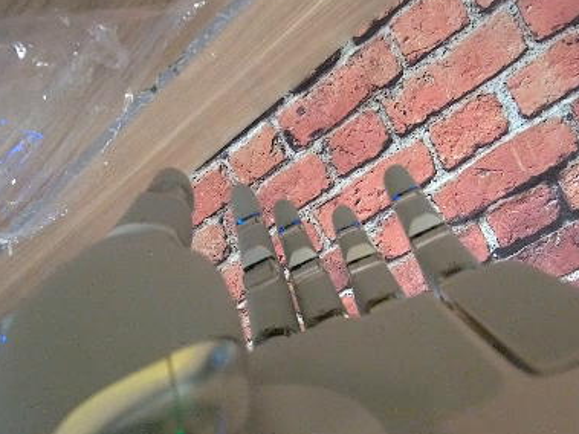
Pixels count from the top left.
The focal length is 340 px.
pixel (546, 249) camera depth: 0.486 metres
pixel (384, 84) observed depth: 0.487 metres
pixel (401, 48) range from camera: 0.478 metres
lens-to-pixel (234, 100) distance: 0.397 metres
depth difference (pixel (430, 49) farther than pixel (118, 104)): 0.222 metres
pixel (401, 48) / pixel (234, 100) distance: 0.244 metres
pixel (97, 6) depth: 0.170 metres
